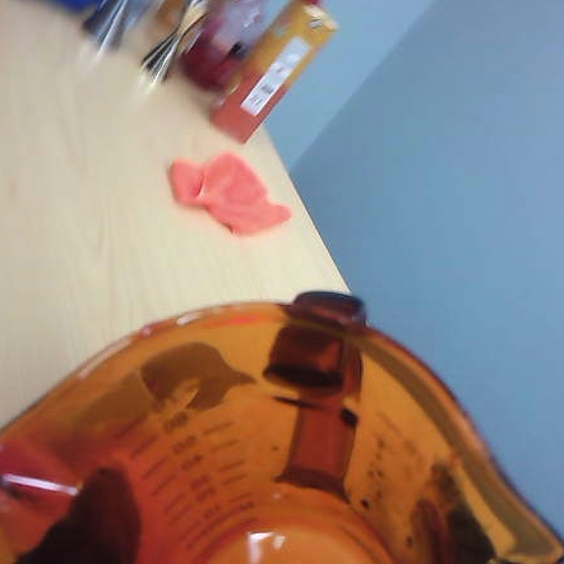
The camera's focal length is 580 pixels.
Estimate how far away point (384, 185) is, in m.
2.268
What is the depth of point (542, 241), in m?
1.729
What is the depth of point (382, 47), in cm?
243.5
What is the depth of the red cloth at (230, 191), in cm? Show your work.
True span ≈ 16.5 cm
Edges: (175, 161), (283, 220)
Apparent span = √((283 − 175)² + (220 − 161)²) = 123 px
Distance from the camera = focal length × true span / apparent span = 580 × 16.5 / 123 = 77.8 cm
